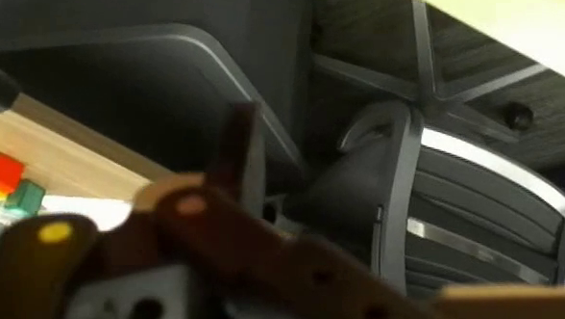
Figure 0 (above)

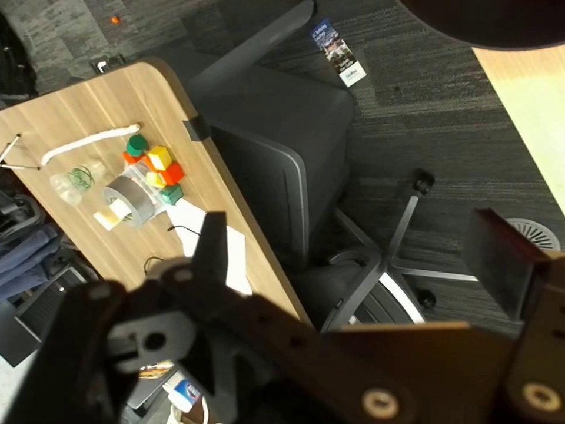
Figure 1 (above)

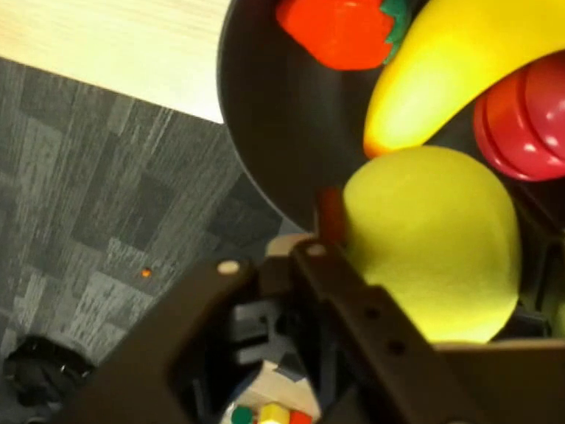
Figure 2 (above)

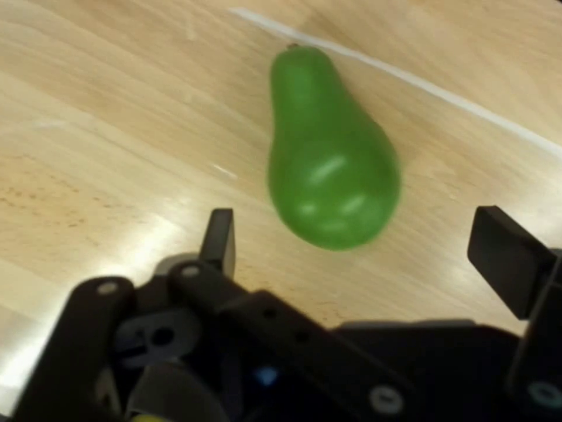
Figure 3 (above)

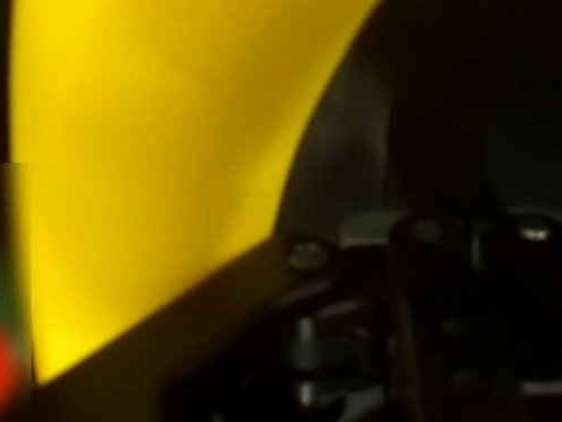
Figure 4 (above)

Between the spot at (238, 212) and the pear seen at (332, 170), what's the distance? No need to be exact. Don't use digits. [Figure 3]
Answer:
four inches
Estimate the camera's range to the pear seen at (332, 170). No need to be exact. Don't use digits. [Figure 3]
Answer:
seven inches
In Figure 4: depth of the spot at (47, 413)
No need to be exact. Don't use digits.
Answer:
four inches
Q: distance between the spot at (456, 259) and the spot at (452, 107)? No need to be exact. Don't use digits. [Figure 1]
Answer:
twenty-one inches
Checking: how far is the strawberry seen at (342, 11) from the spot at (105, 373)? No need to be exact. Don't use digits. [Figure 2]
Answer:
six inches
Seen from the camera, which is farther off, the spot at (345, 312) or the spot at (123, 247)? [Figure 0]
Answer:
the spot at (123, 247)
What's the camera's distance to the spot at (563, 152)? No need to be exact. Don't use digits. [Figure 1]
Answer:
thirteen inches
